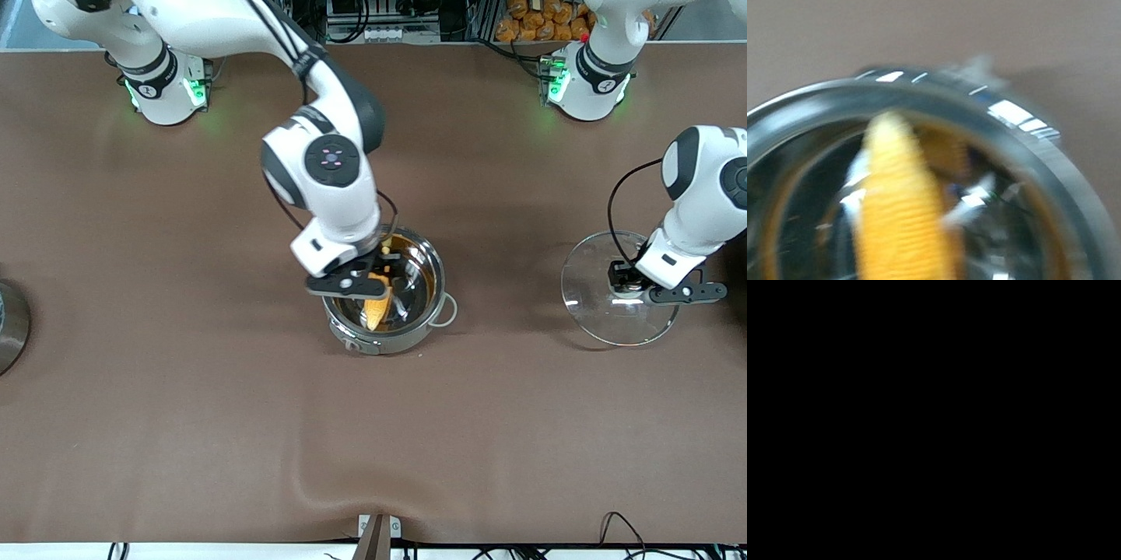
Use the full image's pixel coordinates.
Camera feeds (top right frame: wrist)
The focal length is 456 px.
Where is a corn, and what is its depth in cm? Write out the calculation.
Position in the image: (904, 268)
Edge pixels: (858, 270), (954, 258)
Size in pixels = √((954 - 858)² + (270 - 258)²) = 97 px
Real size ≈ 4.3 cm
Depth = focal length · real size / size in pixels = 456 · 4.3 / 97 = 20.2 cm
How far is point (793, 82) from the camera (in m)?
0.35
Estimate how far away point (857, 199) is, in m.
0.23
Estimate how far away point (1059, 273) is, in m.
0.22
